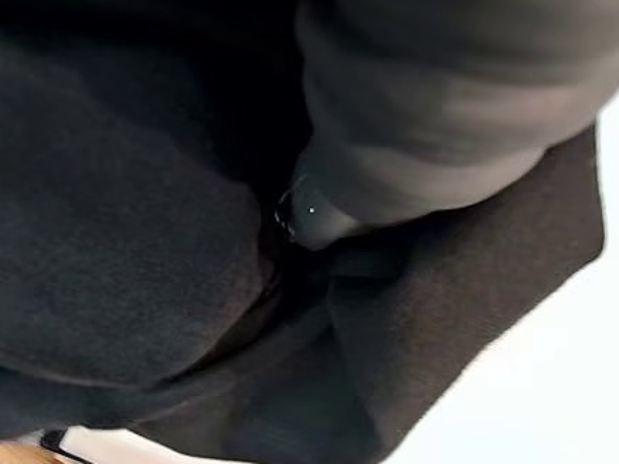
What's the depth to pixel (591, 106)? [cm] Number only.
7
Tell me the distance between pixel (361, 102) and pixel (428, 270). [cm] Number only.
3
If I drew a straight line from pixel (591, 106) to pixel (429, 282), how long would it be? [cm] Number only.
4
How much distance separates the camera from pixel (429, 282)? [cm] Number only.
8
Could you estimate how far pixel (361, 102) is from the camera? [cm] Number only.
7
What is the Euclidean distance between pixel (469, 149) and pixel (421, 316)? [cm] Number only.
3
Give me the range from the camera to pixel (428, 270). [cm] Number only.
8
